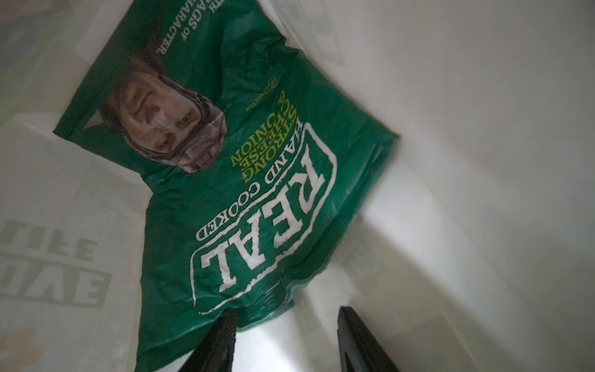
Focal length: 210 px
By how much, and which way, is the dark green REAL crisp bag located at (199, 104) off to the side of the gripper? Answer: left: 6.5 centimetres
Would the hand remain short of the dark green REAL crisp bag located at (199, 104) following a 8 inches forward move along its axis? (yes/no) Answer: no
